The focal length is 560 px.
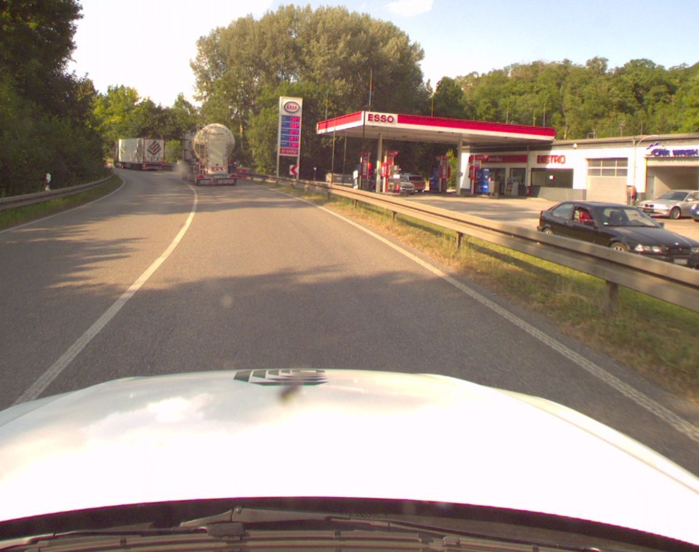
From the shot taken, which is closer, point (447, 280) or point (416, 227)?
point (447, 280)

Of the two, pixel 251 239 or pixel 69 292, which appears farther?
pixel 251 239

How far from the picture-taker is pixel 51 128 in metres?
26.7

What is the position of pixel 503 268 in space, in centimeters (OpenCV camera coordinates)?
(199, -14, 793)

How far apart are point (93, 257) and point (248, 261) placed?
265 centimetres

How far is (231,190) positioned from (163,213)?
40.5 feet

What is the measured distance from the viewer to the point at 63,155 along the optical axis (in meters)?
26.8

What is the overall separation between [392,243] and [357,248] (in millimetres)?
1009

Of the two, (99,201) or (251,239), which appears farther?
(99,201)

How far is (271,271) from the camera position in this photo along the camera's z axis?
784cm

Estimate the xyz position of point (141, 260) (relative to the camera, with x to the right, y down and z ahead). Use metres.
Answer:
(-3.30, -0.21, 8.51)

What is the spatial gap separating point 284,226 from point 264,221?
127 centimetres

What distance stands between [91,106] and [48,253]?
2835 centimetres

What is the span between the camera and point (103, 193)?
988 inches

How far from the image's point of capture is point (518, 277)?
7357 millimetres

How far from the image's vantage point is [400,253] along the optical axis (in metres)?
9.54

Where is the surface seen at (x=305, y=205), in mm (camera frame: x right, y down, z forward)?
(-1592, -2338, 18918)

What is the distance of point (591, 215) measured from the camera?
14625mm

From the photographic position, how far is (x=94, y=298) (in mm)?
6183

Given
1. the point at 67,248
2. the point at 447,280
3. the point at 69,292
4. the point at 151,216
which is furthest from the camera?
the point at 151,216

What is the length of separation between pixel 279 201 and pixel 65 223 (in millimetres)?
8812

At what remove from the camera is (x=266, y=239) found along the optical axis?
1107cm

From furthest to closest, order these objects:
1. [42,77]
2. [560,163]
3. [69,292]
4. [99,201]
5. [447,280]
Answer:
1. [560,163]
2. [42,77]
3. [99,201]
4. [447,280]
5. [69,292]
